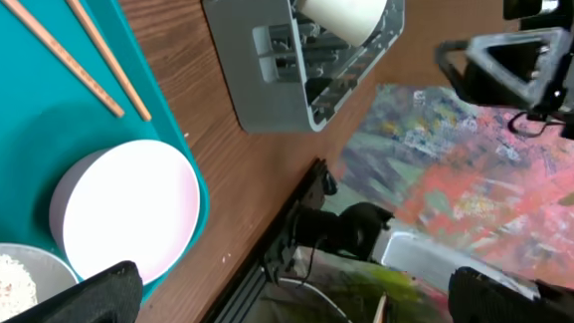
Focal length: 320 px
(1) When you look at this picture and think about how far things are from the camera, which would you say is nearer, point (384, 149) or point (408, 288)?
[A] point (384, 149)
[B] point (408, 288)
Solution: [A] point (384, 149)
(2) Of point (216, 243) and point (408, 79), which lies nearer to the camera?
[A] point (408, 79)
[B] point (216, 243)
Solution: [B] point (216, 243)
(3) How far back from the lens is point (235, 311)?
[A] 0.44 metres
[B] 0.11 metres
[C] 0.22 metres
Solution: [A] 0.44 metres
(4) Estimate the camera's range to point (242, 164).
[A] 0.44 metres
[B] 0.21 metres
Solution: [A] 0.44 metres
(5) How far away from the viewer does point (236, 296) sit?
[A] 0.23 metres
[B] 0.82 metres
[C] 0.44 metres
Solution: [C] 0.44 metres
